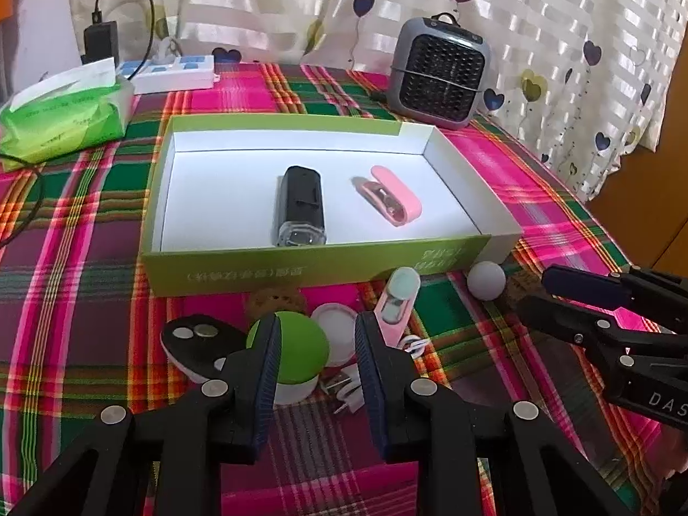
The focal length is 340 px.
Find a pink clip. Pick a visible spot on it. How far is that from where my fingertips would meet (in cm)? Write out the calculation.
Where the fingertips would meet: at (316, 323), depth ≈ 13.1 cm
Pink clip: at (388, 196), depth ≈ 24.6 cm
Forward = object depth − fingertip depth = 24.6 − 13.1 = 11.5 cm
Right of the fingertips ≈ 5.3 cm
Down from the fingertips ≈ -6.4 cm
Total distance = √(forward² + right² + down²) = √(11.5² + 5.3² + (-6.4)²) = 14.2 cm
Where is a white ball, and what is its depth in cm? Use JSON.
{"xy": [487, 278], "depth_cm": 19.4}
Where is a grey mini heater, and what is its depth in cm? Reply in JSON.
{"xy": [441, 62], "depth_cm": 34.6}
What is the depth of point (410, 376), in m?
0.085
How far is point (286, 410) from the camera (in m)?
0.140
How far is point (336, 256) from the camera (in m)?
0.175
